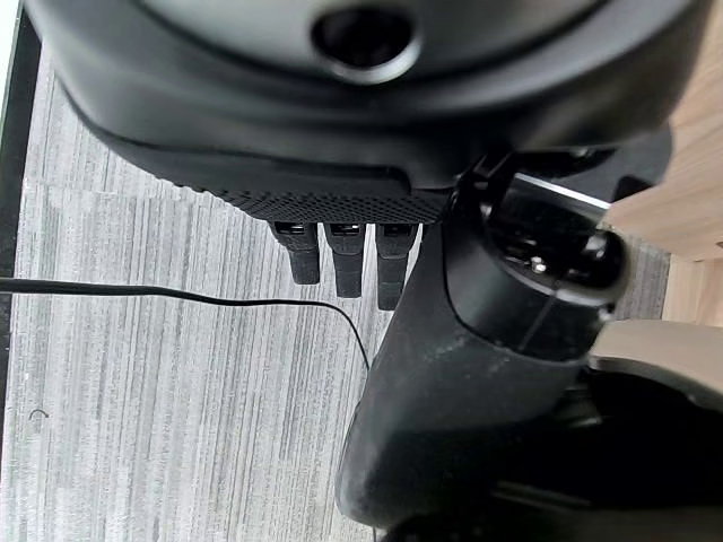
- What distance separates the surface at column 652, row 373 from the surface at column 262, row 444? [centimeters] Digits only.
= 70.6
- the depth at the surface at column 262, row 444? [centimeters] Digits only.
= 65.1
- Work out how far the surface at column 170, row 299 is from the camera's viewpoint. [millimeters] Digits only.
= 656
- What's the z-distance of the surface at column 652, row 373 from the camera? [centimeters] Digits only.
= 6.5
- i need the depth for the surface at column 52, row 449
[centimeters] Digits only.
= 64.9
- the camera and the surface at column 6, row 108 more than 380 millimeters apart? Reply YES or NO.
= YES.
